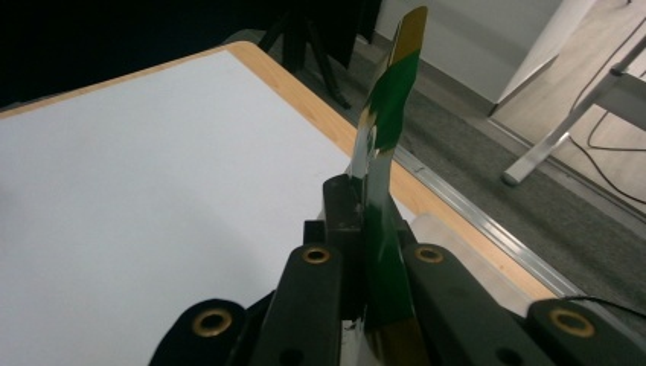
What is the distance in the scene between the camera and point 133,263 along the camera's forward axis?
30.8cm

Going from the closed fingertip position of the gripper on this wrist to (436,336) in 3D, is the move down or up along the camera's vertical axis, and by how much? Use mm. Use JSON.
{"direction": "down", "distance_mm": 17}

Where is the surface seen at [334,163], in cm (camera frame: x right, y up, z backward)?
(1.6, 2.5, -41.3)

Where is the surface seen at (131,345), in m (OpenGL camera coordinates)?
(-0.155, -0.132, -0.267)

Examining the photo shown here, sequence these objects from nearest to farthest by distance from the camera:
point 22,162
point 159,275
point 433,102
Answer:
1. point 159,275
2. point 22,162
3. point 433,102

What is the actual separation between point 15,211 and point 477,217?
124.3 centimetres

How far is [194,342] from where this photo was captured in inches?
2.10

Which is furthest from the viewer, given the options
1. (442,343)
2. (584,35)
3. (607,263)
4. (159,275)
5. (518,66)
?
(584,35)

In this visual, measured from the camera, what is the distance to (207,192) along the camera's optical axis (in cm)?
36.5

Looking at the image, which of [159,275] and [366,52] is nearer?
[159,275]

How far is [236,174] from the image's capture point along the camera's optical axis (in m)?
0.38

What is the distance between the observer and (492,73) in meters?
1.45

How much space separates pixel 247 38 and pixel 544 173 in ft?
4.97

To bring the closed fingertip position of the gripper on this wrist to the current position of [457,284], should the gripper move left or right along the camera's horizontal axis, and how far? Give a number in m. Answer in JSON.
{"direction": "right", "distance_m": 0.017}

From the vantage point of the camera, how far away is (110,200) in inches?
13.57

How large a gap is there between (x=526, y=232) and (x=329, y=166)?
3.611ft

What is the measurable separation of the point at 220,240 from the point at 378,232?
11.27 inches

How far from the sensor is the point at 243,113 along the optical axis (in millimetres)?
447

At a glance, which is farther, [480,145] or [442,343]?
[480,145]

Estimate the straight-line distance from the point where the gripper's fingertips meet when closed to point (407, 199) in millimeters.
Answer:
316

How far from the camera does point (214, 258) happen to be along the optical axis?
0.32 m

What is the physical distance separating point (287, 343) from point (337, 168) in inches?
14.25

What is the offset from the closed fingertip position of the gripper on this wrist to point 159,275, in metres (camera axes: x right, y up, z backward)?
(-0.159, -0.076, -0.192)

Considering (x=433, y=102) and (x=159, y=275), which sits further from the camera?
(x=433, y=102)

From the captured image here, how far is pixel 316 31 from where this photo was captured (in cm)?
138.4

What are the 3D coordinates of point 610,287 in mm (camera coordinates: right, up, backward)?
(978, -351, -1113)

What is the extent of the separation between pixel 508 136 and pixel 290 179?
144.5 centimetres
